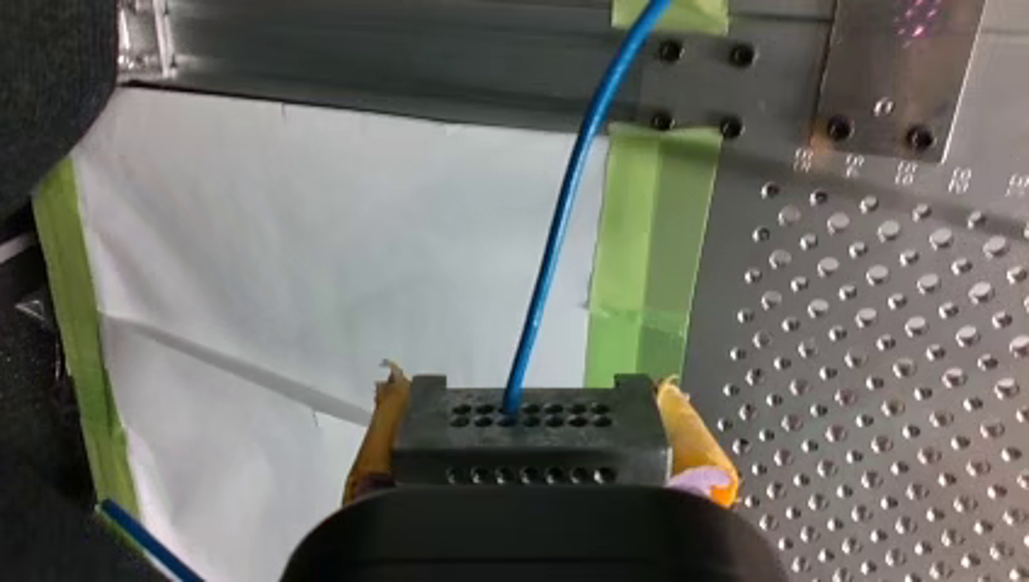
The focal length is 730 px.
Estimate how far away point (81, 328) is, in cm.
55.2
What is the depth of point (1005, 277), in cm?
29.5
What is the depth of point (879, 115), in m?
0.290
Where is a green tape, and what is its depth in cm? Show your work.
Location: (663, 163)
Opposite edges: (598, 251), (697, 264)
Span in the image = sqrt((697 - 598)^2 + (264 - 251)^2) = 100 px
Actual span: about 4.8 cm
Depth = focal length * actual span / span in the image = 730 * 4.8 / 100 = 35.0 cm
